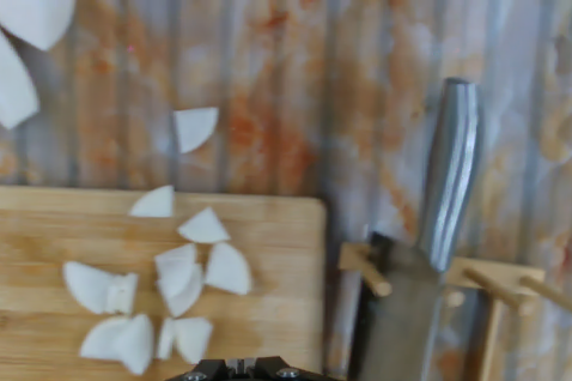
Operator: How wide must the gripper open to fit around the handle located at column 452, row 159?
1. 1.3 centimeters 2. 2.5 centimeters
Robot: 2
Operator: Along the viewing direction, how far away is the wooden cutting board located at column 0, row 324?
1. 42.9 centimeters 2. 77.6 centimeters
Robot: 1
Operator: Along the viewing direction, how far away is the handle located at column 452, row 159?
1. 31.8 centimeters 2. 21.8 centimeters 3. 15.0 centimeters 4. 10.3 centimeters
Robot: 1
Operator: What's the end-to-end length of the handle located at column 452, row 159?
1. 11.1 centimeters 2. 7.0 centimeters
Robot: 1
